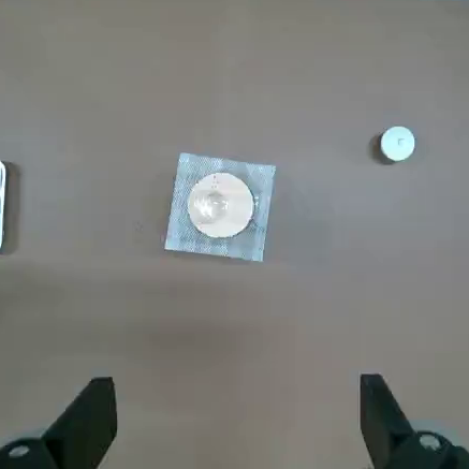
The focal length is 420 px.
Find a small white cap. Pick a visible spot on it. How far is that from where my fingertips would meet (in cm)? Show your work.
Where the fingertips would meet: at (241, 378), depth ≈ 15.6 cm
Small white cap: at (397, 142), depth ≈ 63.4 cm
Ahead = object depth - fingertip depth = 63.4 - 15.6 = 47.8 cm
Right of the fingertips ≈ 21.2 cm
Down from the fingertips ≈ -19.3 cm
Total distance = √(ahead² + right² + down²) = √(47.8² + 21.2² + (-19.3)²) = 55.7 cm
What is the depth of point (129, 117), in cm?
66.0
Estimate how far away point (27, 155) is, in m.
0.658
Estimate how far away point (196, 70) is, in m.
0.660
